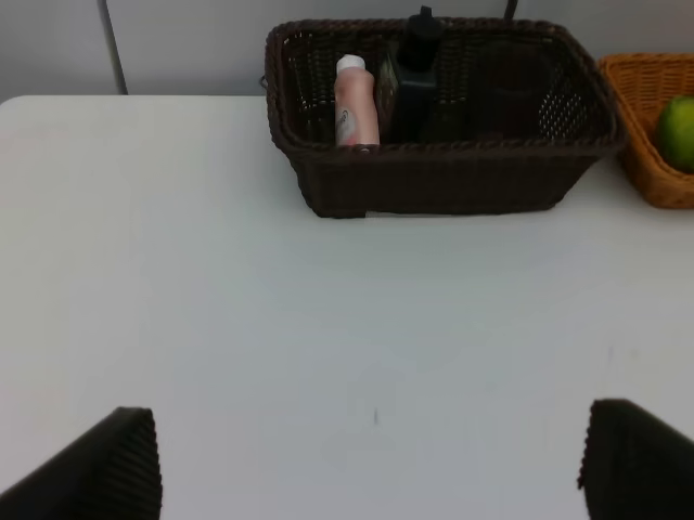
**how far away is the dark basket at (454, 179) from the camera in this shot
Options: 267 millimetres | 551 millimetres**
551 millimetres

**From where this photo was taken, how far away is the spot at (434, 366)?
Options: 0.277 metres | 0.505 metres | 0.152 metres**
0.505 metres

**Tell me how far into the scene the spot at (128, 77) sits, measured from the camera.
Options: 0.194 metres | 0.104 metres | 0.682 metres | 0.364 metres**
0.682 metres

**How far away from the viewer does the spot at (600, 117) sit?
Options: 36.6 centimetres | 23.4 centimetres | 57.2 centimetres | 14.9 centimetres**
57.2 centimetres

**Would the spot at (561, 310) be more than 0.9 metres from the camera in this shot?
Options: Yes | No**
No

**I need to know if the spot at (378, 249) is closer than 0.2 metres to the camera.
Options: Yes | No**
No

